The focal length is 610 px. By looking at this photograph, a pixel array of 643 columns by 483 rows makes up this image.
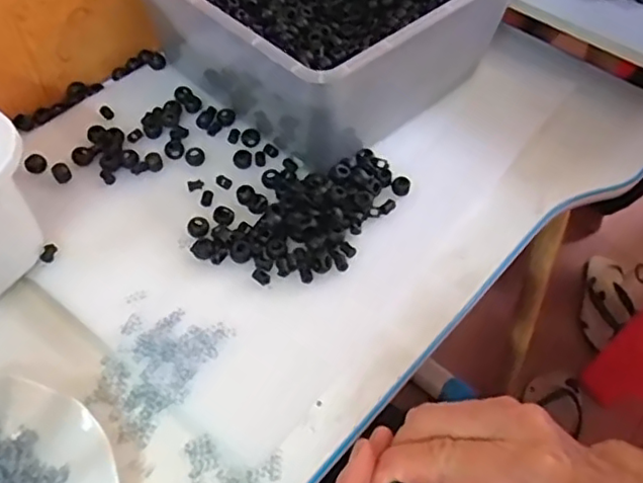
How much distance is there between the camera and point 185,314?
0.471 m

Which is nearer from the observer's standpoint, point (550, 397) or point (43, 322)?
point (43, 322)

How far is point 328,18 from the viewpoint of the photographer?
2.139ft

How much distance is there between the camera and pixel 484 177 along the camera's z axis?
0.586 metres

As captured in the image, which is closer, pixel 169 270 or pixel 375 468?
pixel 375 468

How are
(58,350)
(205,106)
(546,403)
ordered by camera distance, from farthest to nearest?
(546,403), (205,106), (58,350)

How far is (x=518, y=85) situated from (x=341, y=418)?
1.387 ft

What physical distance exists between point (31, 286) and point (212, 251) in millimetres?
144

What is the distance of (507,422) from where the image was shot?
0.945ft

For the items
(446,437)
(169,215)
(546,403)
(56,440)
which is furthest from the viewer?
(546,403)

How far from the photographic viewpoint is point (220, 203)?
530mm

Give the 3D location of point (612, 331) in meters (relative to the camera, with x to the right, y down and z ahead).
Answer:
(0.561, 0.173, 1.167)

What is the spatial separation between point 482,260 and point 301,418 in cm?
20.5

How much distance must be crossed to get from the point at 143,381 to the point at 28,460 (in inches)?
3.24

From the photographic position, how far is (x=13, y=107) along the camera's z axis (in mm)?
609

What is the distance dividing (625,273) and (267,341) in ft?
3.518

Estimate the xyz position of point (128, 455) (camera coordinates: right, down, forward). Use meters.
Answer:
(-0.128, 0.141, 0.422)

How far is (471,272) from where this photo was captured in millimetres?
518

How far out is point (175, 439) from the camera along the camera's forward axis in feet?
1.398

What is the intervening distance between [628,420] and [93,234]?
930 mm

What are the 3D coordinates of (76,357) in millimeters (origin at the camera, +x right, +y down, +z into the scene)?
(-184, 87, 474)

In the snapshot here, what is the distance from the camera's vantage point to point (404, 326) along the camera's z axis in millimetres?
484

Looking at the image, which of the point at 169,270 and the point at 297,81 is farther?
the point at 169,270
